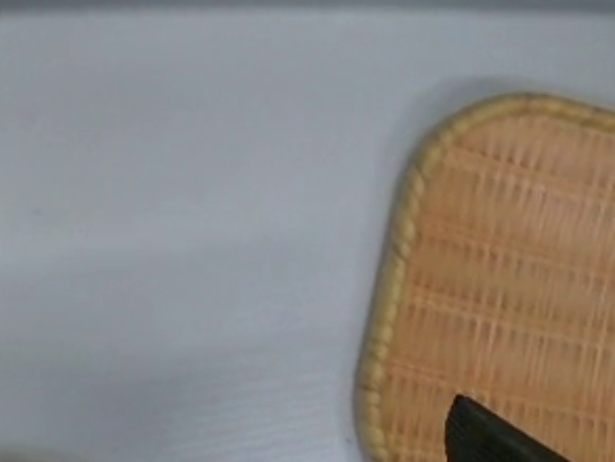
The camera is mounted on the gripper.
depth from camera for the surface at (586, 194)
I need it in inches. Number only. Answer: 16.0
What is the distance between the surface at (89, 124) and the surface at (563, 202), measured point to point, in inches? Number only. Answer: 8.7
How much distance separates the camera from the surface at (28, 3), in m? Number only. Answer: 0.304
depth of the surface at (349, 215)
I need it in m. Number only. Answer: 0.362
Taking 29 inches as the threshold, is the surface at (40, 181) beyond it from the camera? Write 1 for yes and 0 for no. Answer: 0
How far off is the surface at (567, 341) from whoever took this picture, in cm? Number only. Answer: 39.5
